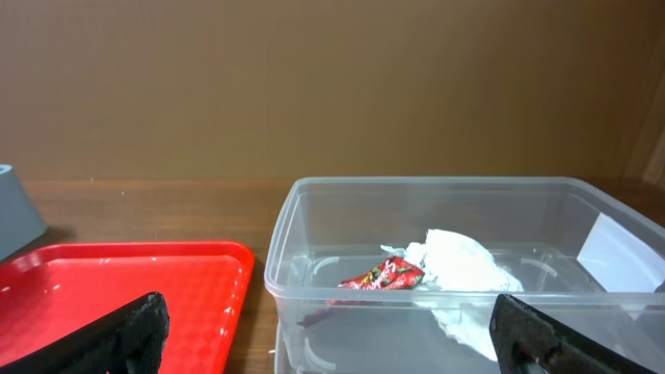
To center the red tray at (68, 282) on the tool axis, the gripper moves 30.5 cm left and 19.1 cm down.
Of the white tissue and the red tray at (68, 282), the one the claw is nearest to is the white tissue.
